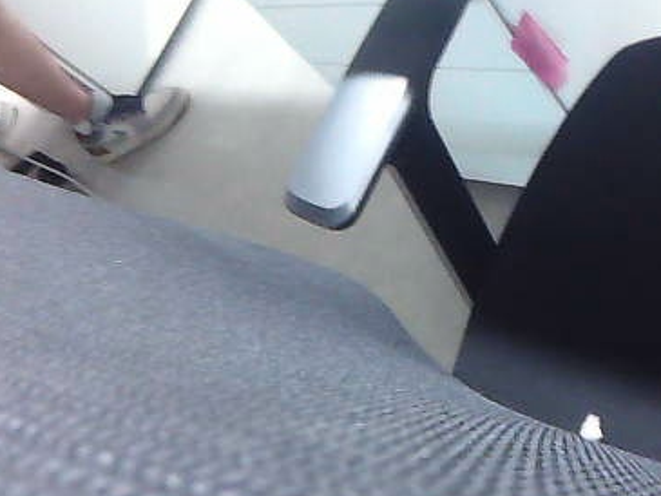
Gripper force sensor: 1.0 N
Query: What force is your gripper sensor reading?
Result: My gripper force sensor is reading 1.0 N.
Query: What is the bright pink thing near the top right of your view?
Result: A small pink tag or piece of paper
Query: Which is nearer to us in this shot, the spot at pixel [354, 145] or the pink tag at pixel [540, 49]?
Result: the spot at pixel [354, 145]
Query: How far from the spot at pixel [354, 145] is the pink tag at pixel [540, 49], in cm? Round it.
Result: around 45 cm
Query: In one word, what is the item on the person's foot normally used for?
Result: Walking
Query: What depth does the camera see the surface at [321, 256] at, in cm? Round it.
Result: around 156 cm
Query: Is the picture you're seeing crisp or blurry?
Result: The picture is rather blurry, with soft edges and little fine detail.
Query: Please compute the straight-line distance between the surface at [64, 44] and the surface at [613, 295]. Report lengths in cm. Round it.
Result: around 185 cm
